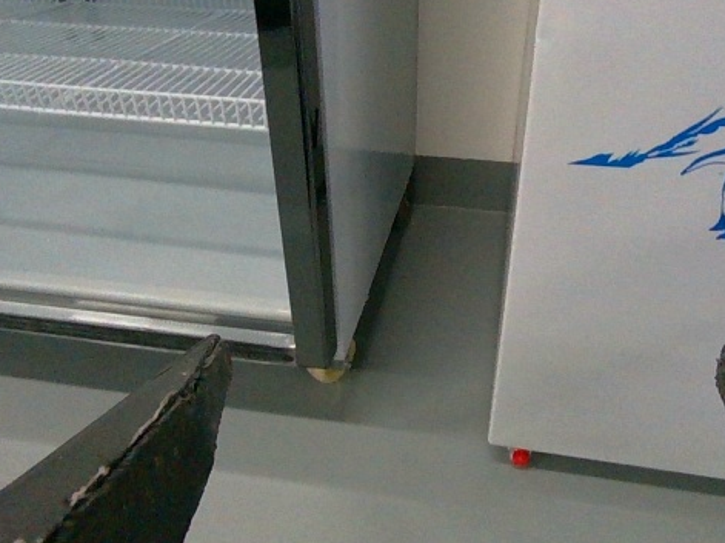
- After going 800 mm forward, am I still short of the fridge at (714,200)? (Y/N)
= N.
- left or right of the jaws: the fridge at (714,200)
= right
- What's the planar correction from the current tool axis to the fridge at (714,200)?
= Right 205 mm, then down 130 mm.
